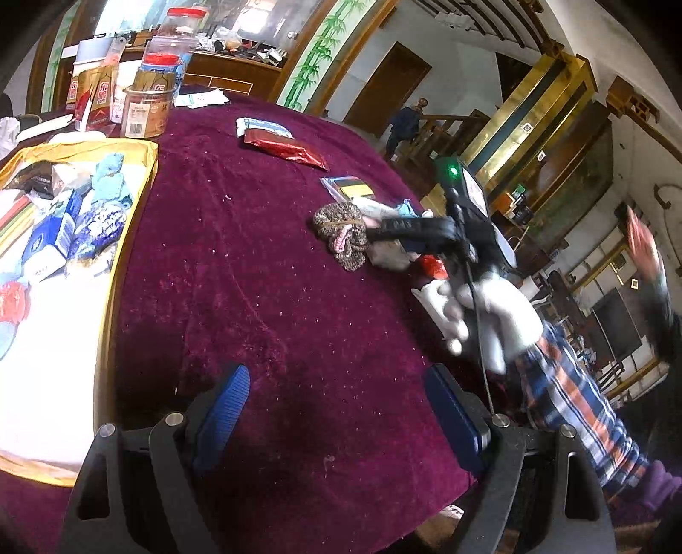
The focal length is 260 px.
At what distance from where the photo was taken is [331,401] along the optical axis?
0.619 ft

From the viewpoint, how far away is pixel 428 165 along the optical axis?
3.063 meters

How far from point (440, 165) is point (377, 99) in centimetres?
498.8

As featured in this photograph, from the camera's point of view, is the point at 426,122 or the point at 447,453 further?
the point at 426,122

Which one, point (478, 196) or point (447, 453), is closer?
point (447, 453)

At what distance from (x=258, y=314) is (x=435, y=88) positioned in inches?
218.11

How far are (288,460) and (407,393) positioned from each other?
12.9cm

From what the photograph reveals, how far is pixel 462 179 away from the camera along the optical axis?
0.722 feet

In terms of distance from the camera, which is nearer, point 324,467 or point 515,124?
point 324,467

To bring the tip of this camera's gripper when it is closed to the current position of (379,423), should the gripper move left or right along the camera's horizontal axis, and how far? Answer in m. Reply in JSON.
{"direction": "right", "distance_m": 0.035}

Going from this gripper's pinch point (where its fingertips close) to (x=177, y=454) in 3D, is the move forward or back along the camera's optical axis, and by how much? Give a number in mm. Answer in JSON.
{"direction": "back", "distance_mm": 78}

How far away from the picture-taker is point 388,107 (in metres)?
3.954

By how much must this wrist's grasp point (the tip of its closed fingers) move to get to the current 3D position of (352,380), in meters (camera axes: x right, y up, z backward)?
(0.013, -0.038, -0.079)

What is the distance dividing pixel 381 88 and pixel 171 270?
5.136 metres

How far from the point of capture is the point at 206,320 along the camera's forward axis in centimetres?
17.8

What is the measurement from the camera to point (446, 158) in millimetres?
233

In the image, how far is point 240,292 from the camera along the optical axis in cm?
20.8

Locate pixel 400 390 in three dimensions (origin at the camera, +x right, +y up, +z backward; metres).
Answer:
(0.059, -0.090, -0.226)

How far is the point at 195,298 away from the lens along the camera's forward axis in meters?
0.182

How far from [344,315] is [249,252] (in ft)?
0.361

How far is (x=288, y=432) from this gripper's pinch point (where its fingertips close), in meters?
0.073

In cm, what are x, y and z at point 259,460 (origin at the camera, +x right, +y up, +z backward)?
(-4.9, -10.6, -13.6)

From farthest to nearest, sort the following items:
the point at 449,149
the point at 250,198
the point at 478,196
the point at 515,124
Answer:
the point at 449,149
the point at 515,124
the point at 250,198
the point at 478,196

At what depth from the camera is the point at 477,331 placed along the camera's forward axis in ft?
0.744

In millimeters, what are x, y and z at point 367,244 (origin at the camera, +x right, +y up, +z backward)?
(36, 56, -299)

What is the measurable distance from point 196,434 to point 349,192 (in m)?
0.403

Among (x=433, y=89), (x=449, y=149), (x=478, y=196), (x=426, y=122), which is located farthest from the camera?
(x=433, y=89)
